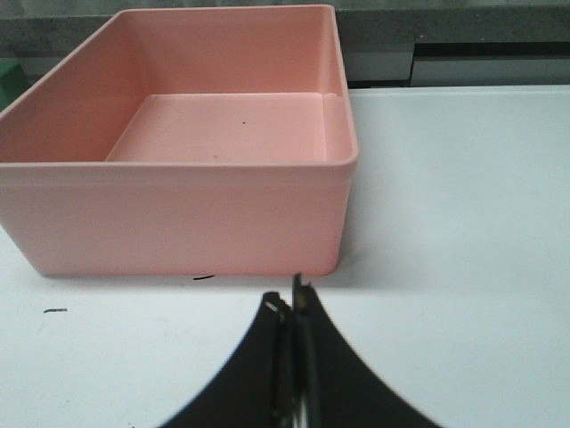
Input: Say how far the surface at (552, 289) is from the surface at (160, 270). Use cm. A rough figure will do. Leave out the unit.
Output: 27
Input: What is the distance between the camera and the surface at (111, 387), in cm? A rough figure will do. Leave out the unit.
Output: 25
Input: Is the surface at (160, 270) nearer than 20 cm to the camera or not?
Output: No
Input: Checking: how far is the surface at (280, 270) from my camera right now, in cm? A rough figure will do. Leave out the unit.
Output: 30
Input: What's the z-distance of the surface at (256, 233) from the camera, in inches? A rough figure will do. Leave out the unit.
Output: 11
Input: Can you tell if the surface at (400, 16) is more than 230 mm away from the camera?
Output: Yes
